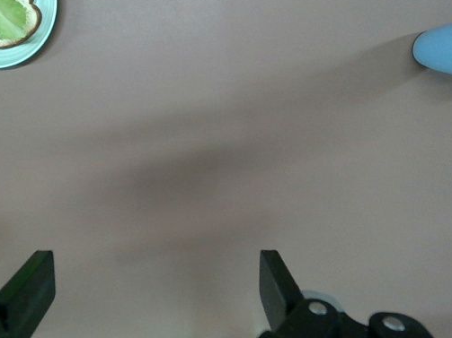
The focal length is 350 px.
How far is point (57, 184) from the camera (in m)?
0.567
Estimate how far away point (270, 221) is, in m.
0.591
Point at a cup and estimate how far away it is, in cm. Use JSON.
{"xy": [438, 48], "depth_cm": 47.5}
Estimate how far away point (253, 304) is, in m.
0.628
